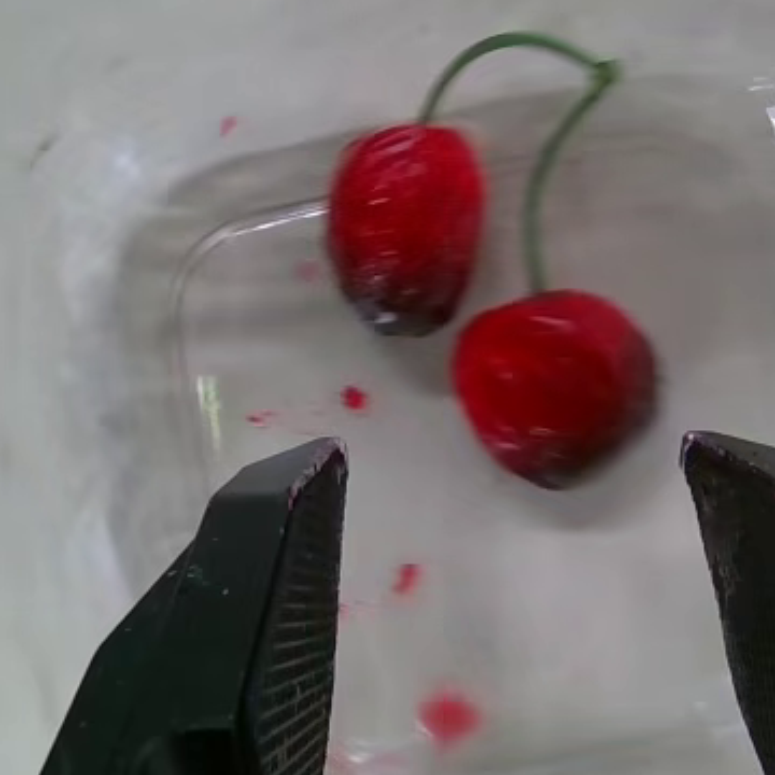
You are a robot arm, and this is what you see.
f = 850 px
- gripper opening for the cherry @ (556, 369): 0.030 m
